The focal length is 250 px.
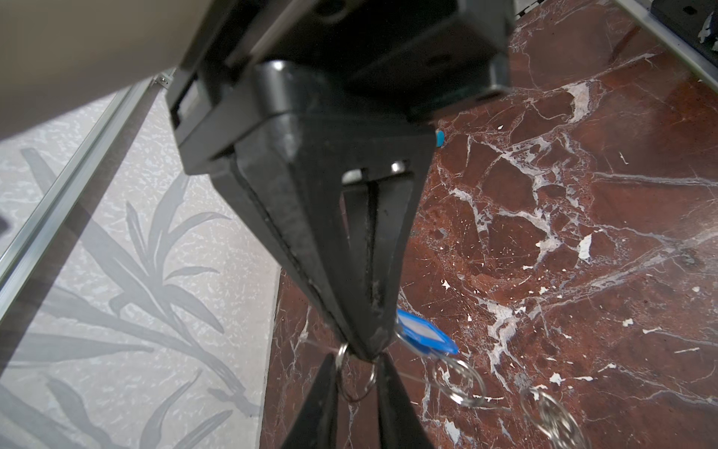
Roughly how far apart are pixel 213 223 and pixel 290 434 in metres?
0.601

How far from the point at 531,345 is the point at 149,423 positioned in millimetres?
552

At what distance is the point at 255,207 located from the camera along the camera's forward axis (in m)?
0.070

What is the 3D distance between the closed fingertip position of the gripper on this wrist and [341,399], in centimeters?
36.1

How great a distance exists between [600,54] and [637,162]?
0.546 ft

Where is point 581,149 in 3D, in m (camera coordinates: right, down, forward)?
(0.277, -0.086, 0.311)

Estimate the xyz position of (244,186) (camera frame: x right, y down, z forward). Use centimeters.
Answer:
(-3.1, -0.9, 6.8)

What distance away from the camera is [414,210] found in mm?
93

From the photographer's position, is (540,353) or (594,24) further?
(594,24)

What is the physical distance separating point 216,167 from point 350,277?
4.9 cm

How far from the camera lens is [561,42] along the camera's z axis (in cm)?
37.9

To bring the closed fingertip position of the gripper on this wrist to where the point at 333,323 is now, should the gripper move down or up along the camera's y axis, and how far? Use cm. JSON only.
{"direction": "up", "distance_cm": 1.9}

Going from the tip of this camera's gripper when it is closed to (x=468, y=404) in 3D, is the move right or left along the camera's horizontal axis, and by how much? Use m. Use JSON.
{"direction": "right", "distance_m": 0.124}

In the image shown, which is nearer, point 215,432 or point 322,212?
point 322,212

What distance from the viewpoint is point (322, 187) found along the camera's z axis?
0.190 ft

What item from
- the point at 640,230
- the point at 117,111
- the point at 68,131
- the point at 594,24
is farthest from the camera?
the point at 117,111

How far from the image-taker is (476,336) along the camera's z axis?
30.9 cm

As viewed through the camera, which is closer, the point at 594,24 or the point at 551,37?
the point at 594,24

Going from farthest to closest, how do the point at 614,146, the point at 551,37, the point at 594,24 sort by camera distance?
1. the point at 551,37
2. the point at 594,24
3. the point at 614,146

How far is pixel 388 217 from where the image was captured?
0.311 feet

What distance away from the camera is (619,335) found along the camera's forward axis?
23.6cm

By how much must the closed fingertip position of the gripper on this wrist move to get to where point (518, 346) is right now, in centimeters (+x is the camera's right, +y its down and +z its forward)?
(18.0, 7.7, 18.7)

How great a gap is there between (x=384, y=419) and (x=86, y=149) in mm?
580

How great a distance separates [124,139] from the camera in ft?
1.592

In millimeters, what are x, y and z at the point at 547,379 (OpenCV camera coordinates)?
(194, 148, 256)

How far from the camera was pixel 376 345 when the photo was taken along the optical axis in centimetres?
9.1

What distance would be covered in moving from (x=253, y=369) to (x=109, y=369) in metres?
0.235
